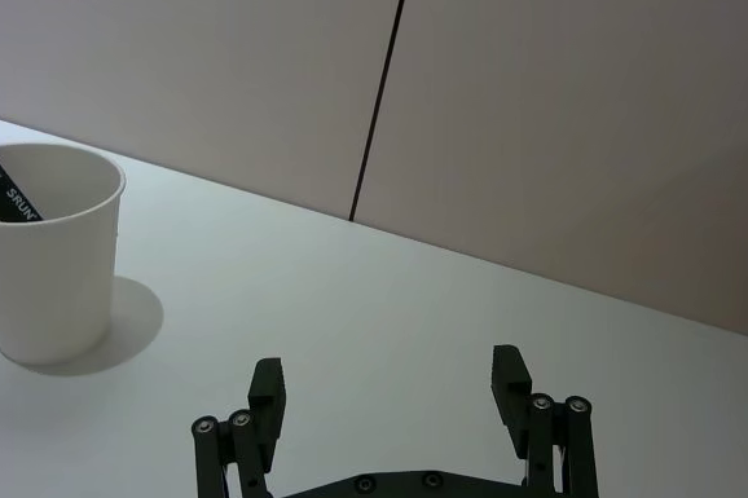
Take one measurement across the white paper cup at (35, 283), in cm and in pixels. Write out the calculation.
Real size ≈ 13.1 cm
Edge pixels: (27, 363), (51, 143)
Size in pixels = √((51 - 27)² + (363 - 143)²) = 221 px
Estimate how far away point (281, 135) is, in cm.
48.4
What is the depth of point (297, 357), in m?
0.362
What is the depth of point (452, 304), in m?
0.447
